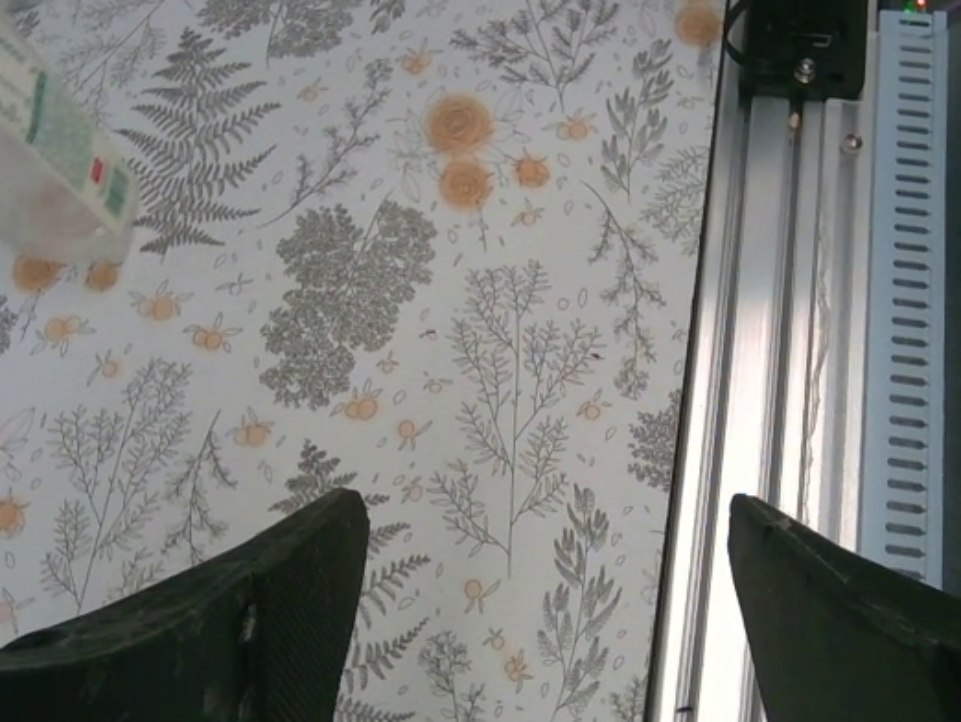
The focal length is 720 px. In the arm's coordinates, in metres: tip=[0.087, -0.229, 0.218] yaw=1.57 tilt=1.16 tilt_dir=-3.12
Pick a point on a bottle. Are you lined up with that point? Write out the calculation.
Bottle: pixel (43, 179)
Going straight down, the gripper lands at: (568, 577)
Gap right in the image ≈ -0.234 m
Gap up in the image ≈ 0.169 m
Image right, in the arm's axes = (cos(yaw), sin(yaw)) = (cos(1.57), sin(1.57)) = (0.001, 1.000)
Image up, in the arm's axes = (-sin(yaw), cos(yaw)) = (-1.000, 0.001)
Move = gap right × image right + gap up × image up = -0.234 × (0.001, 1.000) + 0.169 × (-1.000, 0.001) = (-0.169, -0.234) m
Goal = tip + move = (0.087, -0.229) + (-0.169, -0.234) = (-0.082, -0.463) m
Distance to move = √((-0.169)² + (-0.234)²) = 0.289 m
Lined up (within 0.02 m)? 0.289 ≥ 0.02, so no
